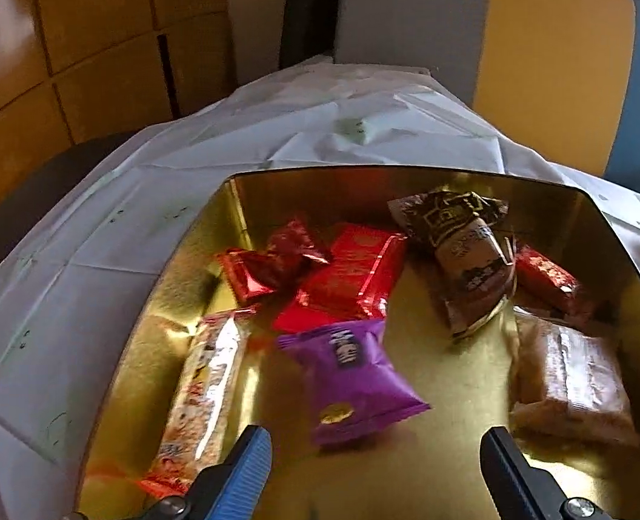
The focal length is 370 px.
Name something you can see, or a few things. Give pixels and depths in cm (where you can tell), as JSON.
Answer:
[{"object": "long rice-cracker bar", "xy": [202, 394], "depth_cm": 16.2}, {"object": "brown packet", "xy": [463, 255], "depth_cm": 21.4}, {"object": "clear biscuit pack", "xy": [578, 388]}, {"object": "purple packet", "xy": [354, 376], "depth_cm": 15.8}]

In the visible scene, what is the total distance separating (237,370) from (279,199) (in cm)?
14.3

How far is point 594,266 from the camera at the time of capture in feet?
0.690

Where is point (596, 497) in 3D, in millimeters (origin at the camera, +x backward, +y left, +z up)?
(-119, -137, -114)

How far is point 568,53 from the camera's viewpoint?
65.1 cm

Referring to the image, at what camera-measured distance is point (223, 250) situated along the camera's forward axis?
270 mm

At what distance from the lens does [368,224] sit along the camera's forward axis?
0.948 ft

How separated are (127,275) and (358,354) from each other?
223 millimetres

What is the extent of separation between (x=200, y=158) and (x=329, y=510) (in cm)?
39.9

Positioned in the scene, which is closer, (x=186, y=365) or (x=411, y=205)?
(x=186, y=365)

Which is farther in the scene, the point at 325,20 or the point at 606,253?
the point at 325,20

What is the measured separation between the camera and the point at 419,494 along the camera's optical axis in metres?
0.141

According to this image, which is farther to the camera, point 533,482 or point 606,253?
point 606,253

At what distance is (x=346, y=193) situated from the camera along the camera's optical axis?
0.908 feet

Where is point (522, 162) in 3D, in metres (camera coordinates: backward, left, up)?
(-0.362, -0.217, 0.119)

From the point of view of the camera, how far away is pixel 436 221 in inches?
9.61

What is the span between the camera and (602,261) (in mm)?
202

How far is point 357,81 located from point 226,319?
58.7cm
